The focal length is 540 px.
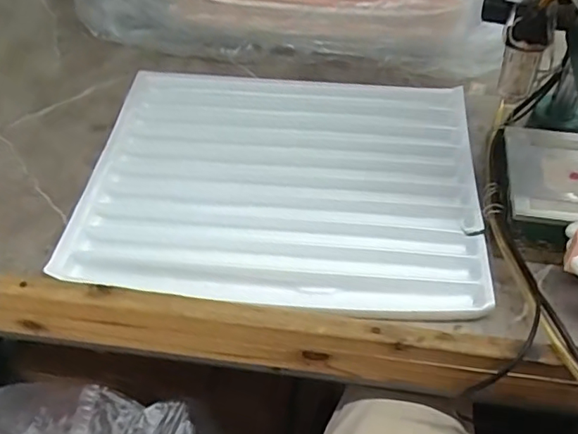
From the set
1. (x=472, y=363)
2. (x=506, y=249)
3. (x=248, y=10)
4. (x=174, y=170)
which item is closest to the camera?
(x=472, y=363)

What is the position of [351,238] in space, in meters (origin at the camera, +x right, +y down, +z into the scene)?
(0.060, 0.021, 0.515)

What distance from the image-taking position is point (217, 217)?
538 millimetres

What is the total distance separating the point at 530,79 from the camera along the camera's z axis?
0.527m

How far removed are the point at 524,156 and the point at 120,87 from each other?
47.2cm

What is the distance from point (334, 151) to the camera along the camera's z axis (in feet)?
1.939

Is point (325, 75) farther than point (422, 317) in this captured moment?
Yes

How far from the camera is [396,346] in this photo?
0.436 m

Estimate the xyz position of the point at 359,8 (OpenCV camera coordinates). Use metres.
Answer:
(0.086, -0.253, 0.652)

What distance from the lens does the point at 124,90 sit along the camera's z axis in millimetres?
658

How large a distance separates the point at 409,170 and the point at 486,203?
0.301 feet

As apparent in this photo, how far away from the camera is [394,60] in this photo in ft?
2.209

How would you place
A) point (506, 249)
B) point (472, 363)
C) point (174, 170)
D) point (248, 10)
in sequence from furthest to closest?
point (248, 10) → point (174, 170) → point (506, 249) → point (472, 363)

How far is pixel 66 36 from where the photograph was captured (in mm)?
752

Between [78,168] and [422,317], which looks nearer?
[422,317]

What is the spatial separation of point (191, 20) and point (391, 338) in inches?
19.60

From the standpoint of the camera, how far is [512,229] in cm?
50.1

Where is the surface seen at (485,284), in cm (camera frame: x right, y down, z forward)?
(17.5, 6.1, 47.1)

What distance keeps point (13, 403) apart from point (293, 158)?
16.41 inches

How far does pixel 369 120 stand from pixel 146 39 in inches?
13.03

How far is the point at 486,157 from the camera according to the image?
582 millimetres

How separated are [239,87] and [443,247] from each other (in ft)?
1.062

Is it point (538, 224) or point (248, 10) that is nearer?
point (538, 224)
